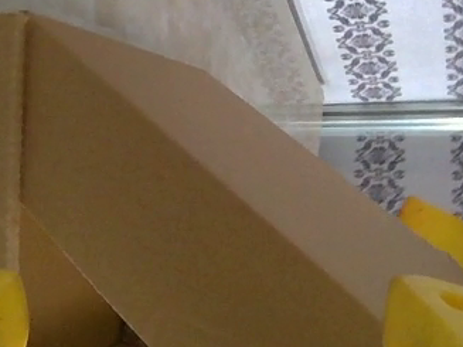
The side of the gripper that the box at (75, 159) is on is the left.
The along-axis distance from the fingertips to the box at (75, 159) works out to 7.2 cm.
